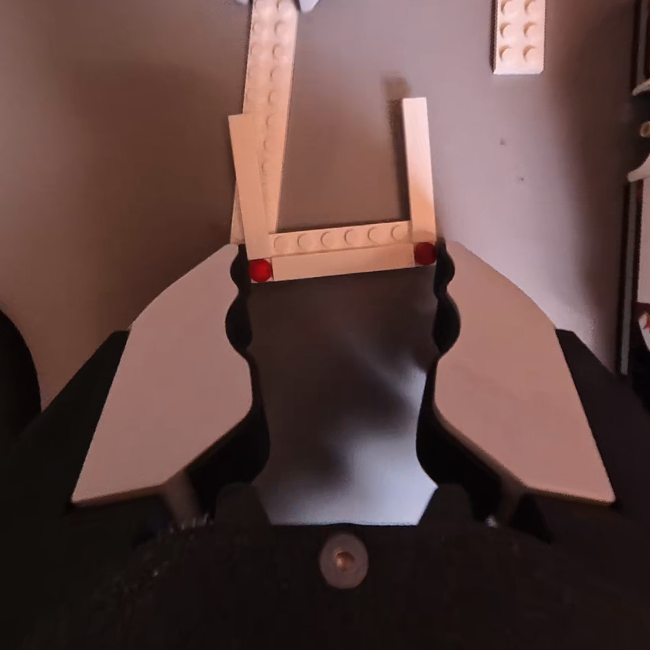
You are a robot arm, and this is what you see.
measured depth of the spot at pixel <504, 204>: 137 mm.
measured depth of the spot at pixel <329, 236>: 140 mm.
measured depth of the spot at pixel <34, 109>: 149 mm.
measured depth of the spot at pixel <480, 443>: 69 mm.
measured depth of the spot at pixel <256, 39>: 135 mm.
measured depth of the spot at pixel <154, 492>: 66 mm.
